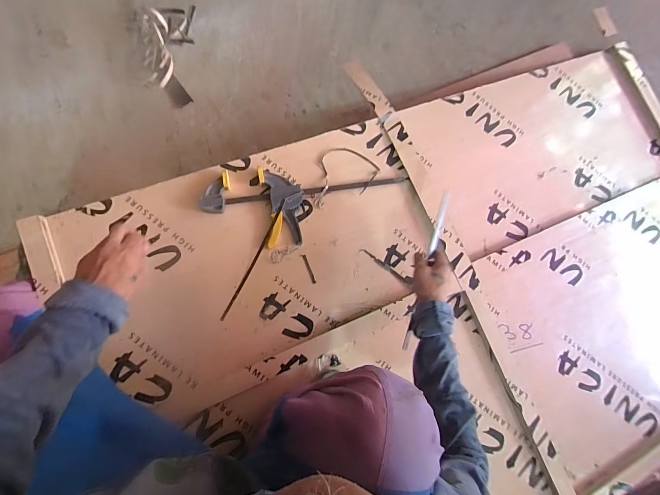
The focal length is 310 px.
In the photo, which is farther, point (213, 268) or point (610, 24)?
point (610, 24)

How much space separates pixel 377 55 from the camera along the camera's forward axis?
96.9 centimetres

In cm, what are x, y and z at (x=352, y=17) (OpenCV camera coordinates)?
(7.1, -71.4, 97.2)

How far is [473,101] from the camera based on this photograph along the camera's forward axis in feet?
2.762

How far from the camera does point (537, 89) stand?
90.7 centimetres

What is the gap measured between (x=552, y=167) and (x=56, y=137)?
1388mm

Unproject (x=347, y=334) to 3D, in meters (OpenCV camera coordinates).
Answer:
(0.038, 0.187, 0.673)

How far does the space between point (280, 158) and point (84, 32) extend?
0.792 m

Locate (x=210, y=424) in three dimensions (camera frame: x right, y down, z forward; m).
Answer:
(-0.230, 0.340, 0.602)

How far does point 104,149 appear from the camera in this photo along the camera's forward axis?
35.47 inches

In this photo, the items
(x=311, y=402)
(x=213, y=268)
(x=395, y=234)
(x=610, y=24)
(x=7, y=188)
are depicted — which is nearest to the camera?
(x=311, y=402)

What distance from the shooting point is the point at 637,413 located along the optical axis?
2.339 feet

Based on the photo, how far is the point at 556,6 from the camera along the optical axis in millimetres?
1034

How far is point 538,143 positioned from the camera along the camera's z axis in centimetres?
85.8

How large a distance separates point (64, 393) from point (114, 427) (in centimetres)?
10.4

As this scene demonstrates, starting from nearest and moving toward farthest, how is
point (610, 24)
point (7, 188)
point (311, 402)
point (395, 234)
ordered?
point (311, 402)
point (395, 234)
point (7, 188)
point (610, 24)

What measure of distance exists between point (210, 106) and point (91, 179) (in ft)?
1.296

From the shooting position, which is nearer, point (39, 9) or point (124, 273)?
point (124, 273)

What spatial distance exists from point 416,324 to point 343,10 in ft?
3.191

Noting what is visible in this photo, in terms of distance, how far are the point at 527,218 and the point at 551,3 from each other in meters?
0.803

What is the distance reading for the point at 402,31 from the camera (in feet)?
3.219

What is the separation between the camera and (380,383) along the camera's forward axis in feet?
0.911
